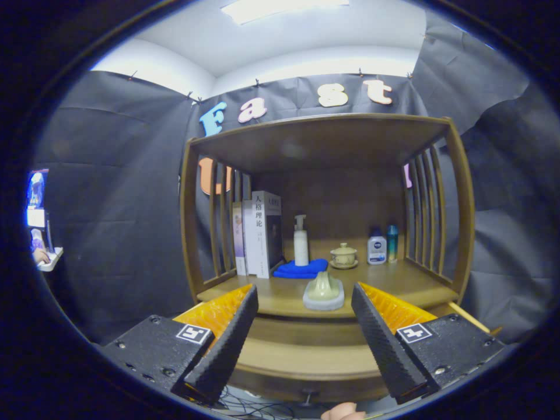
(1) Does the table at column 407, row 286 lie farther from the camera than the pale ceramic dish at column 343, row 256? Yes or no?
Solution: No
(2) What depth would a depth sensor at the camera report for the spot at pixel column 279, row 97?
Solution: 1019 mm
(3) Does the spot at pixel column 164, row 284 lie farther from the camera than the spot at pixel column 287, row 305? Yes or no?
Solution: Yes
(4) Tell me the distance from the camera to the spot at pixel column 350, row 255.
Solution: 497 mm
(5) In this photo, does the spot at pixel column 316, row 344 lie less than 100 mm from the point the shot was taken from? Yes or no?
Solution: No
(6) Estimate, in the real 3D scene, the distance from the pale ceramic dish at column 343, row 256 to the table at column 407, row 286.
Solution: 218 mm
(7) From the camera's point of view, which is nearer: the spot at pixel column 427, row 300 or the spot at pixel column 373, row 105?
Solution: The spot at pixel column 427, row 300
